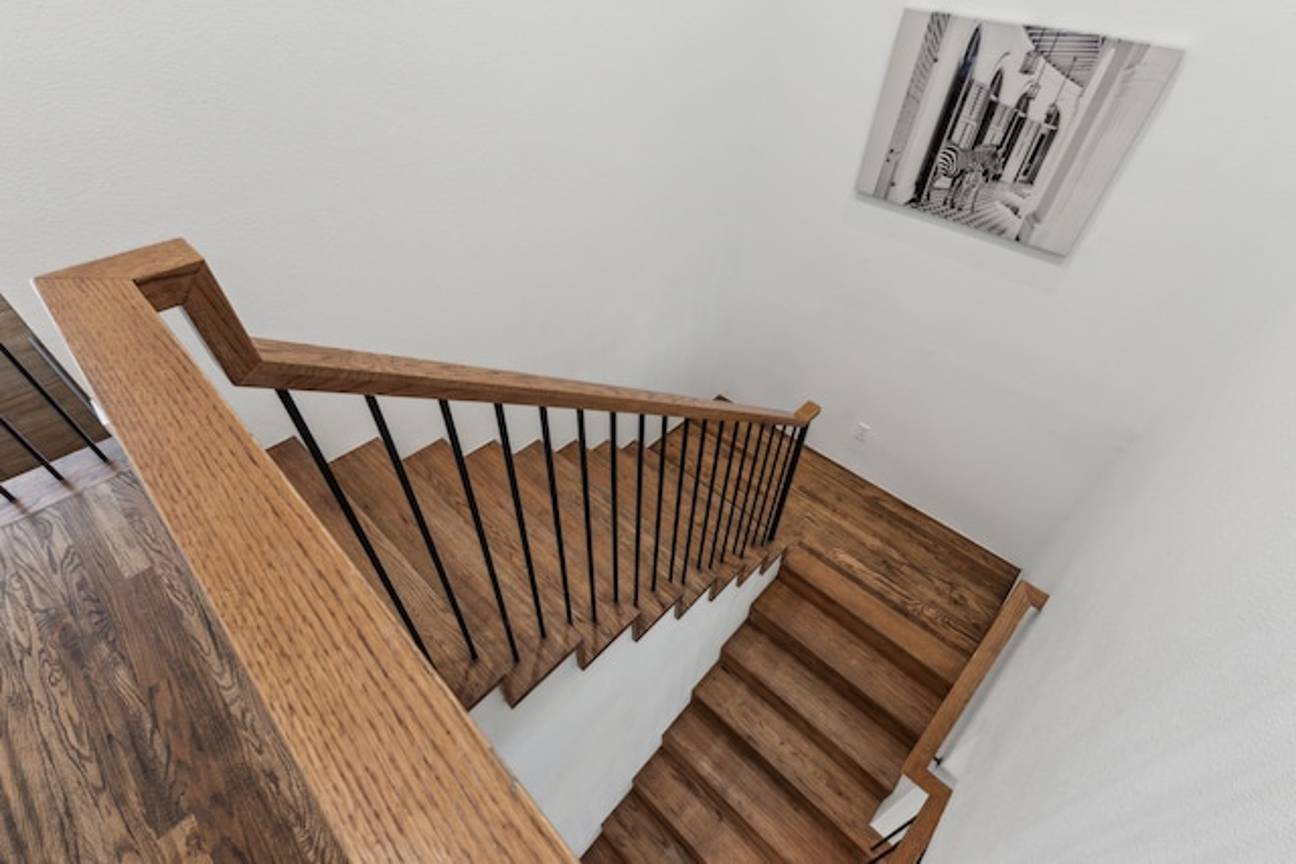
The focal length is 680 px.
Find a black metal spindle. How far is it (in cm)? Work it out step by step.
Position in the image: (353, 519)
Edges: (278, 391), (430, 658)
Span in pixels = √((430 - 278)² + (658 - 391)²) = 307 px
Actual span ≈ 61.8 cm
Distance = focal length · actual span / span in pixels = 680 · 61.8 / 307 = 136.9 cm
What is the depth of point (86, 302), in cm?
138.8
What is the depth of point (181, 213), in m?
2.154
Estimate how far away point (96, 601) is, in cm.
176.9
